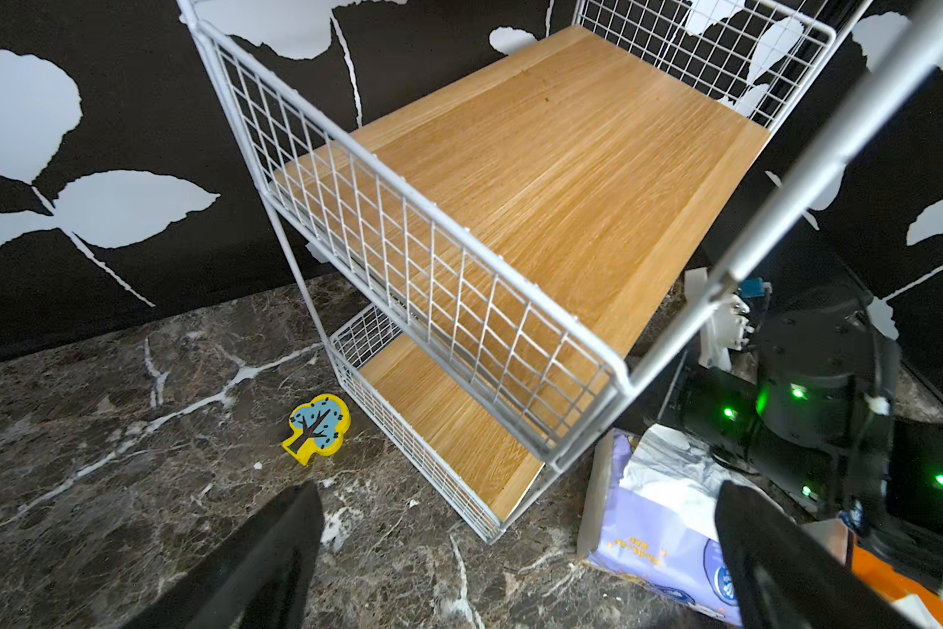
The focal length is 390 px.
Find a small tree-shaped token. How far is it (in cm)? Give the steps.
Location: (319, 421)
Endpoints: (296, 408), (338, 449)
Apparent size = √((338 - 296)² + (449 - 408)²) = 59 px
Real size ≈ 5.2 cm
Depth = focal length × real size / apparent size = 390 × 5.2 / 59 = 34.4 cm
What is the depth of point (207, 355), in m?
0.38
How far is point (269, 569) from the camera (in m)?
0.08
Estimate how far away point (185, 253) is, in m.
0.39
